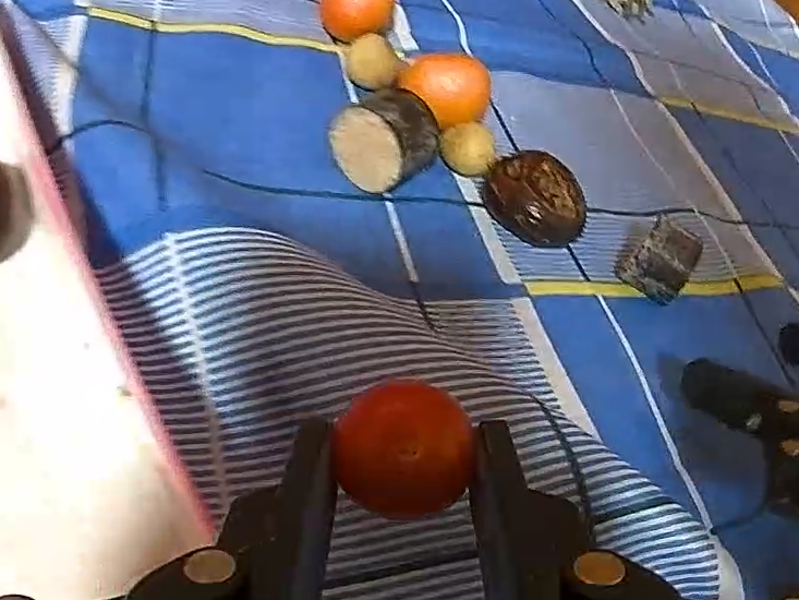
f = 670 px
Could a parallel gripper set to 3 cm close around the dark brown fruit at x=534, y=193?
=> No
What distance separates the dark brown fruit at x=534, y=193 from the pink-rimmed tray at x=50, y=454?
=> Approx. 19.7 cm
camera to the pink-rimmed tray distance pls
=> Approx. 15.1 cm
